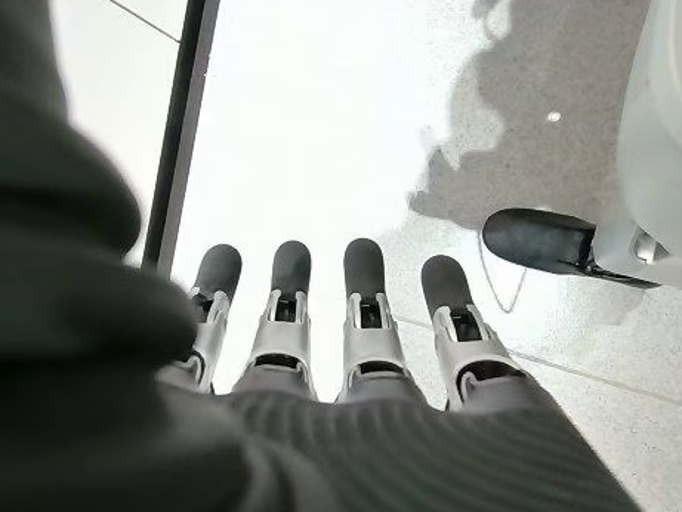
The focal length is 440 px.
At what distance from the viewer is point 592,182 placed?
529 mm

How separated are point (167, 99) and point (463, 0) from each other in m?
0.389

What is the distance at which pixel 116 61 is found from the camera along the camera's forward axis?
47.3cm

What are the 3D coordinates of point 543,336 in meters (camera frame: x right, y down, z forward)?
(0.238, 0.096, 0.547)

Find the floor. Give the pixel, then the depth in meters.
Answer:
(346,89), 0.606 meters

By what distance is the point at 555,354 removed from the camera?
1.786ft

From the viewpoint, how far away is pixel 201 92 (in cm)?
60.7

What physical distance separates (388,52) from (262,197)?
255 millimetres

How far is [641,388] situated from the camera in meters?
0.531

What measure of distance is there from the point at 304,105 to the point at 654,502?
64.7cm

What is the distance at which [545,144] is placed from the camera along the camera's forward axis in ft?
1.789

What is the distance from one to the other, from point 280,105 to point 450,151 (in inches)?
9.61

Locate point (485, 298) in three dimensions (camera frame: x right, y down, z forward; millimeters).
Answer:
(177, 52, 563)

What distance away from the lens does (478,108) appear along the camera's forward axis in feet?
1.863

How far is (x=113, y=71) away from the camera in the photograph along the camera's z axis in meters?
0.473
